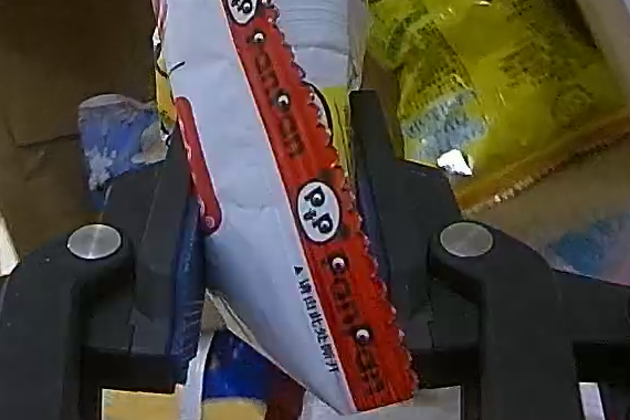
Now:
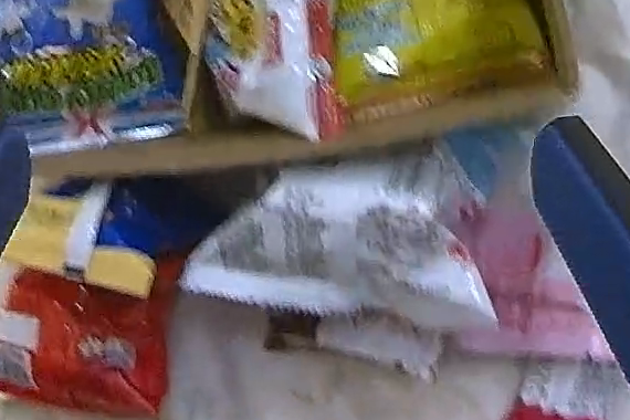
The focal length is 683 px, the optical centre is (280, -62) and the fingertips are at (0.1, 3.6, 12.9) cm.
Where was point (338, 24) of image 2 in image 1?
[402, 133]
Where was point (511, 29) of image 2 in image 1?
[587, 92]
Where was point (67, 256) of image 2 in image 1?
[180, 414]
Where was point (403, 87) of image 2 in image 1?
[487, 184]
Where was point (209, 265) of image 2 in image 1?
[321, 400]
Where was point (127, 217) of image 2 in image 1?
[234, 362]
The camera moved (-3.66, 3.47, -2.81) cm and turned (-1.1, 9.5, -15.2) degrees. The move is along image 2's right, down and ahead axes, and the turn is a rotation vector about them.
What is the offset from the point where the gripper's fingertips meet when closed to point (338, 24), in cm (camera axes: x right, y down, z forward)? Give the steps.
Match in image 1: (402, 133)
Lens distortion: small
Corrected for the turn = (402, 133) rotated by (1.1, -9.5, 15.2) degrees = (236, 127)
Shift in y = 127 - 24 = 103 px
Pixels from centre = 127 - (-62) = 189 px
Depth = (focal length * move down - pixels from centre * move ahead) / shift = (683 * 3.47 - 189 * (-2.81)) / 103 = (2370.01 - (-531.09)) / 103 = 2901.1 / 103 = 28.2 cm
Right of the camera = (x - centre x) * depth / focal length = (338 - 280) * 28.2 / 683 = 2.4 cm
Down from the camera = (y - centre y) * depth / focal length = (24 - (-62)) * 28.2 / 683 = 3.6 cm
Offset = (right, down, depth) - fingertips = (2.4, 3.6, 28.2) - (0.1, 3.6, 12.9) = (2.3, 0.0, 15.3) cm
Would the fingertips close on that exact spot? no
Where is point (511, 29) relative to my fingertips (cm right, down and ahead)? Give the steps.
Match in image 1: (587, 92)
Lens distortion: too large to triangulate
Depth by eye ≈ 26.0 cm
Right of the camera ≈ 9.2 cm
Down from the camera ≈ 3.6 cm
Offset = (right, down, depth) - fingertips = (9.2, 3.6, 26.0) - (0.1, 3.6, 12.9) = (9.1, 0.0, 13.1) cm
Would the fingertips close on that exact spot? no
